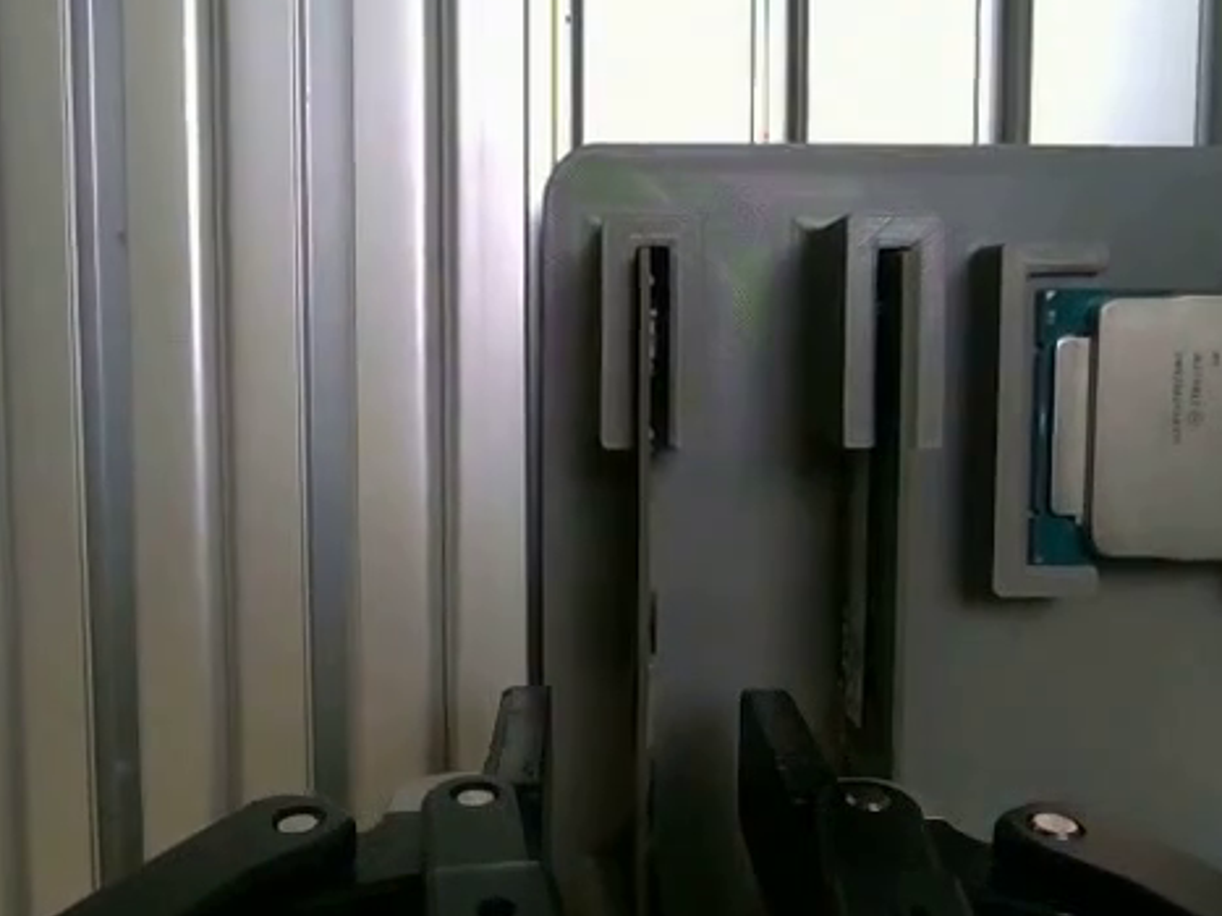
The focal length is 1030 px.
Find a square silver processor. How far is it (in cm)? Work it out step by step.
Pixel: (1207, 414)
Edge pixels: (1204, 557), (1213, 296)
Apparent size = sqrt((1213 - 1204)^2 + (557 - 296)^2) = 261 px
Actual size: about 4.2 cm
Depth = focal length * actual size / apparent size = 1030 * 4.2 / 261 = 16.6 cm
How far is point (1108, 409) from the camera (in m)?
0.163
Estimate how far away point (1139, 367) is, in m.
0.163
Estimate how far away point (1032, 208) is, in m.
0.175
